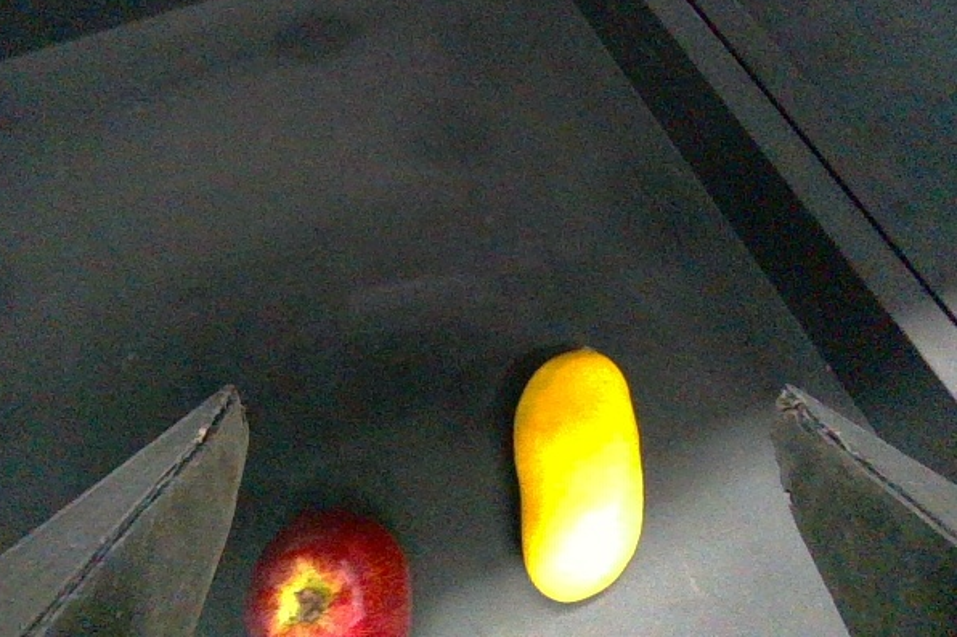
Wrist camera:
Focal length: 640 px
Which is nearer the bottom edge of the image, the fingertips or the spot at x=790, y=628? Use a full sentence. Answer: The spot at x=790, y=628 is nearer the bottom of the image than the fingertips.
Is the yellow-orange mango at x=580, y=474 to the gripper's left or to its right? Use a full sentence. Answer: The yellow-orange mango at x=580, y=474 is positioned to the gripper's right.
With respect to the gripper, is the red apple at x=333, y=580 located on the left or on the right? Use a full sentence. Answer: Horizontally, the red apple at x=333, y=580 is offset from the gripper to the left.
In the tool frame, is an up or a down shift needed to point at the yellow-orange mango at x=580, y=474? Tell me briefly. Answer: Move down.
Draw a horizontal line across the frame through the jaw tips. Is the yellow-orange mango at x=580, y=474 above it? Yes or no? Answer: No.
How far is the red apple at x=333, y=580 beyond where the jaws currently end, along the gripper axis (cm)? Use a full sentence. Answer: The approach-axis offset between the TCP and the red apple at x=333, y=580 is 8.6 centimeters.
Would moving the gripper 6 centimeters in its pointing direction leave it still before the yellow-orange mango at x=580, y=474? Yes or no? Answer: Yes.
